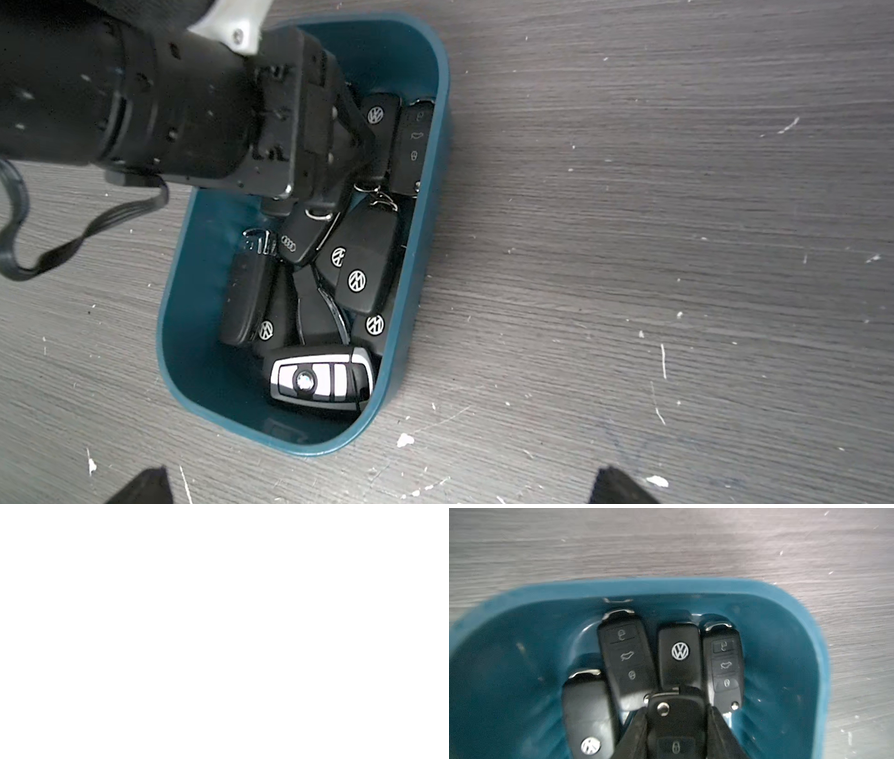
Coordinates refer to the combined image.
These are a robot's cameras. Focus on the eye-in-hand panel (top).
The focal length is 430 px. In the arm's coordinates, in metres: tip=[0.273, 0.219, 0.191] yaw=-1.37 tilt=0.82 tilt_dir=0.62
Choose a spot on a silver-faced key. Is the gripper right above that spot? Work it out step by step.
Silver-faced key: pixel (322, 381)
Where the gripper would land: (519, 415)
Gap right in the picture ~ -0.114 m
Gap up in the picture ~ 0.016 m
Picture right, in the arm's axes = (cos(yaw), sin(yaw)) = (cos(-1.37), sin(-1.37)) = (0.199, -0.980)
Picture up, in the arm's axes = (-sin(yaw), cos(yaw)) = (0.980, 0.199)
Move = gap right * picture right + gap up * picture up = -0.114 * (0.199, -0.980) + 0.016 * (0.980, 0.199) = (-0.007, 0.115) m
Target = tip + move = (0.273, 0.219) + (-0.007, 0.115) = (0.266, 0.334) m
Length of the move = sqrt((-0.007)**2 + 0.115**2) = 0.115 m
Lined up (within 0.02 m)? 0.115 >= 0.02, so no
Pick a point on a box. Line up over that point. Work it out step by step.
Box: pixel (175, 319)
Where the gripper would land: (519, 415)
Gap right in the picture ~ -0.202 m
Gap up in the picture ~ 0.050 m
Picture right, in the arm's axes = (cos(yaw), sin(yaw)) = (cos(-1.37), sin(-1.37)) = (0.199, -0.980)
Picture up, in the arm's axes = (-sin(yaw), cos(yaw)) = (0.980, 0.199)
Move = gap right * picture right + gap up * picture up = -0.202 * (0.199, -0.980) + 0.050 * (0.980, 0.199) = (0.009, 0.208) m
Target = tip + move = (0.273, 0.219) + (0.009, 0.208) = (0.282, 0.427) m
Length of the move = sqrt(0.009**2 + 0.208**2) = 0.208 m
Already lined up (within 0.02 m)? 0.208 >= 0.02, so no
